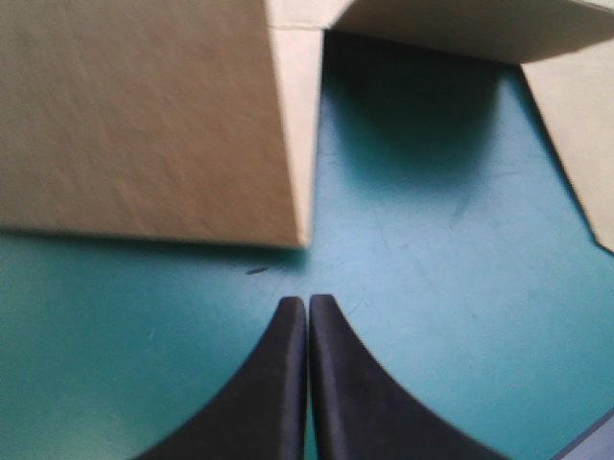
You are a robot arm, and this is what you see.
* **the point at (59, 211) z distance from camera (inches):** 8
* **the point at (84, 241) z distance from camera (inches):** 8
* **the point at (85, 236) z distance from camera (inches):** 8
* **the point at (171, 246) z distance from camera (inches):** 8
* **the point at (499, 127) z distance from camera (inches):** 9
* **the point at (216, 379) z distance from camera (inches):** 8
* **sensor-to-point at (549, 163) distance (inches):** 9
